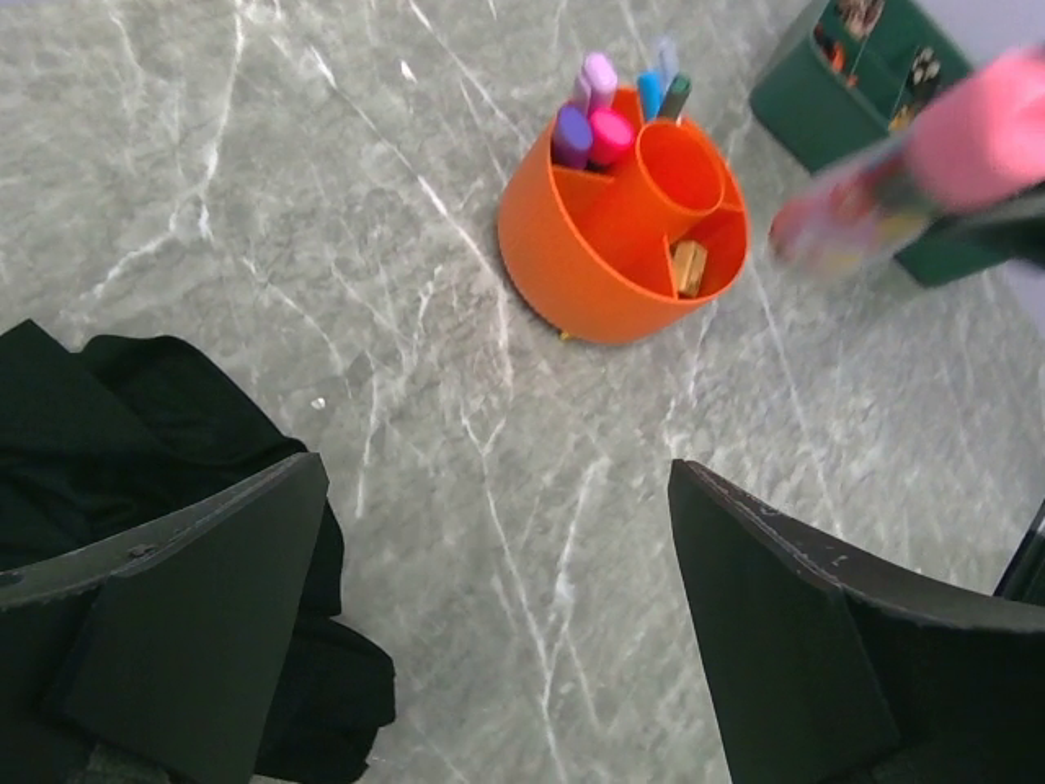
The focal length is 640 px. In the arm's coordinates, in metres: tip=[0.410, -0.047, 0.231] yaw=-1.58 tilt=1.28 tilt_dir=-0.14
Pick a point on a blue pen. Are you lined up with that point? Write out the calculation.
Blue pen: at (650, 90)
Going straight down, the gripper lands at: (341, 564)
Error right in the picture ~ 0.139 m
Error up in the picture ~ 0.285 m
Picture right, in the arm's axes = (cos(yaw), sin(yaw)) = (cos(-1.58), sin(-1.58)) = (-0.009, -1.000)
Picture up, in the arm's axes = (-sin(yaw), cos(yaw)) = (1.000, -0.009)
Move = error right * picture right + error up * picture up = 0.139 * (-0.009, -1.000) + 0.285 * (1.000, -0.009) = (0.284, -0.142) m
New position = tip + move = (0.410, -0.047) + (0.284, -0.142) = (0.694, -0.189) m
Distance to move = sqrt(0.284**2 + (-0.142)**2) = 0.318 m
Lined up (within 0.02 m)? 0.318 >= 0.02, so no
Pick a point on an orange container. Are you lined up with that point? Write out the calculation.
Orange container: at (614, 298)
Going straight down, the gripper lands at: (341, 564)
Error right in the picture ~ 0.125 m
Error up in the picture ~ 0.149 m
Picture right, in the arm's axes = (cos(yaw), sin(yaw)) = (cos(-1.58), sin(-1.58)) = (-0.009, -1.000)
Picture up, in the arm's axes = (-sin(yaw), cos(yaw)) = (1.000, -0.009)
Move = error right * picture right + error up * picture up = 0.125 * (-0.009, -1.000) + 0.149 * (1.000, -0.009) = (0.148, -0.126) m
New position = tip + move = (0.410, -0.047) + (0.148, -0.126) = (0.558, -0.173) m
Distance to move = sqrt(0.148**2 + (-0.126)**2) = 0.194 m
Lined up (within 0.02 m)? 0.194 >= 0.02, so no
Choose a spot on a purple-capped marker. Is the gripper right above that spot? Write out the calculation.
Purple-capped marker: at (572, 138)
Going straight down, the gripper lands at: (341, 564)
Error right in the picture ~ 0.074 m
Error up in the picture ~ 0.209 m
Picture right, in the arm's axes = (cos(yaw), sin(yaw)) = (cos(-1.58), sin(-1.58)) = (-0.009, -1.000)
Picture up, in the arm's axes = (-sin(yaw), cos(yaw)) = (1.000, -0.009)
Move = error right * picture right + error up * picture up = 0.074 * (-0.009, -1.000) + 0.209 * (1.000, -0.009) = (0.208, -0.076) m
New position = tip + move = (0.410, -0.047) + (0.208, -0.076) = (0.618, -0.123) m
Distance to move = sqrt(0.208**2 + (-0.076)**2) = 0.221 m
Lined up (within 0.02 m)? 0.221 >= 0.02, so no
